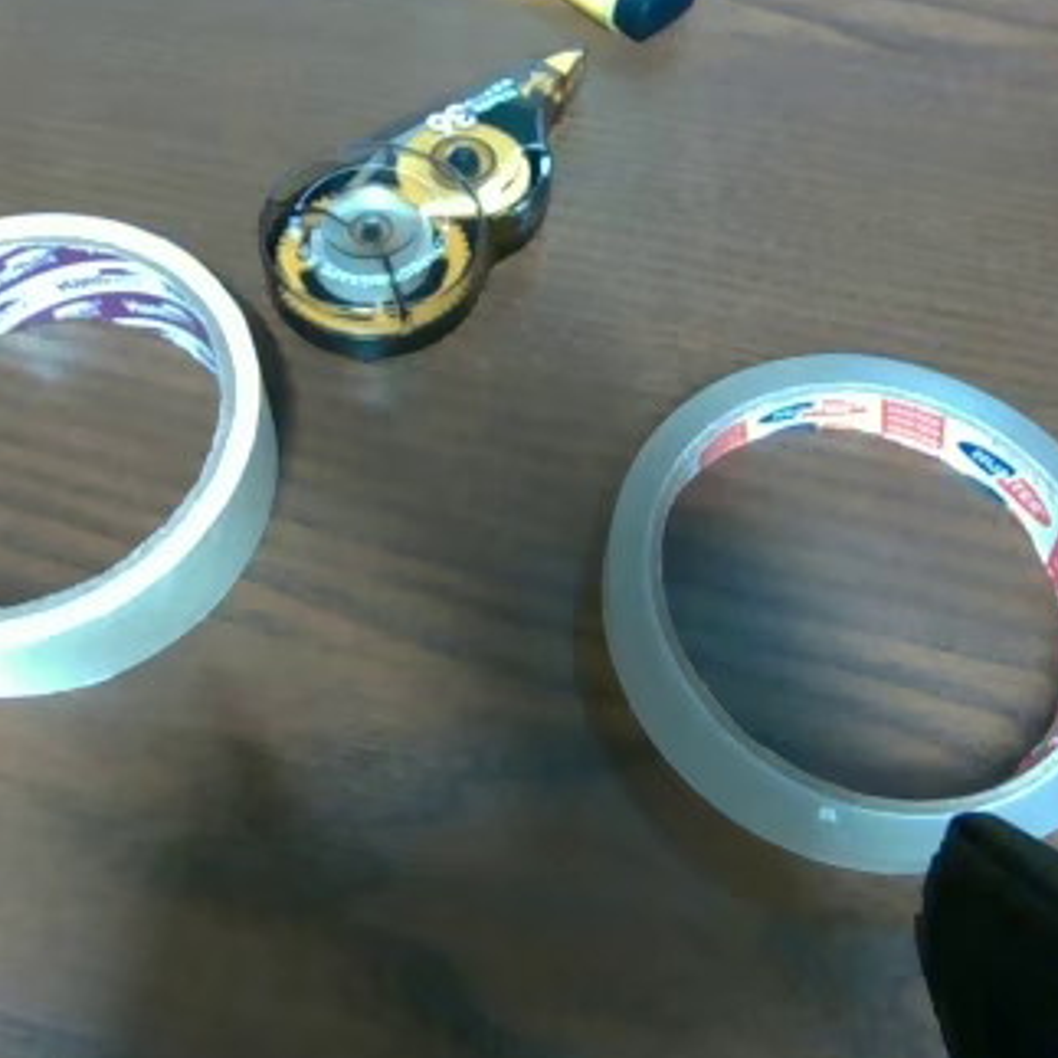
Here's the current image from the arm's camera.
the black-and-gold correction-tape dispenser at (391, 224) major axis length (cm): 7
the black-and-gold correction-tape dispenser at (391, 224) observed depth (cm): 22
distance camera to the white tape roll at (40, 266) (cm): 21
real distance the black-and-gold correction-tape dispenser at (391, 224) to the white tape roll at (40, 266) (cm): 7
